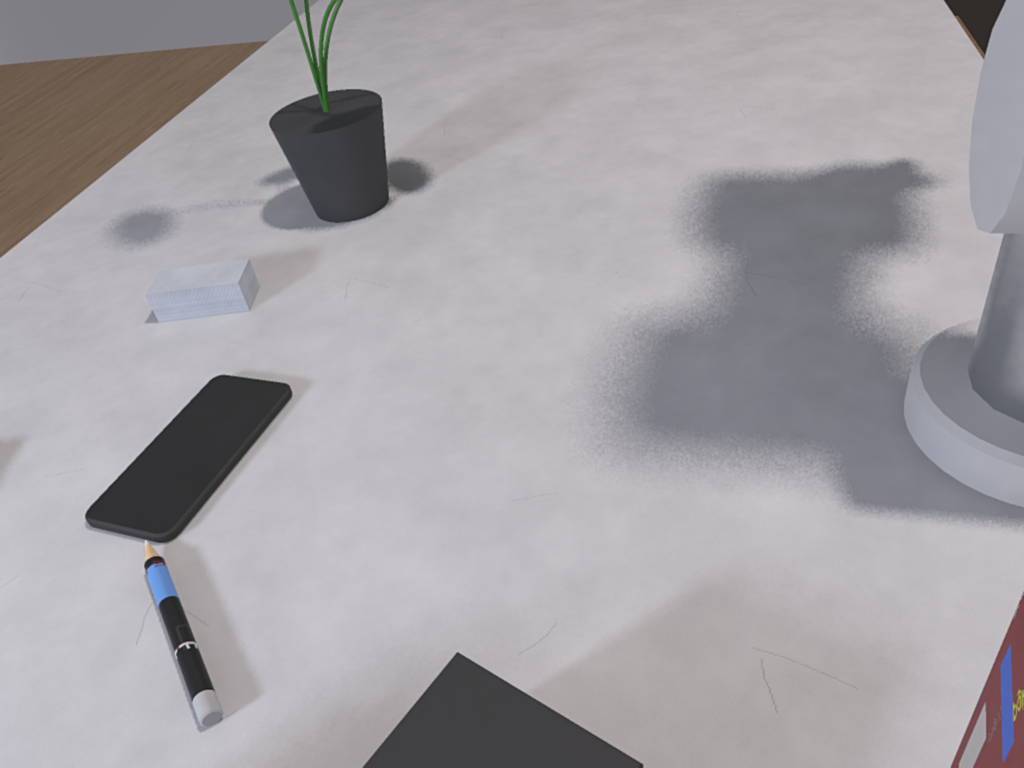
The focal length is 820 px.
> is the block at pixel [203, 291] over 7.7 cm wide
No.
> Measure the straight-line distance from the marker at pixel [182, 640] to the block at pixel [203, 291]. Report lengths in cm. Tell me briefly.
About 34.3 cm, straight-line.
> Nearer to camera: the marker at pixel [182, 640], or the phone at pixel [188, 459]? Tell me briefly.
The marker is closer.
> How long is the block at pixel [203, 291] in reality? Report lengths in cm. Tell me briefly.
I'd say 9.1 cm.
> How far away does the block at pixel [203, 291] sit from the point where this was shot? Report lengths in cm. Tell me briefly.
Approximately 68.7 cm.
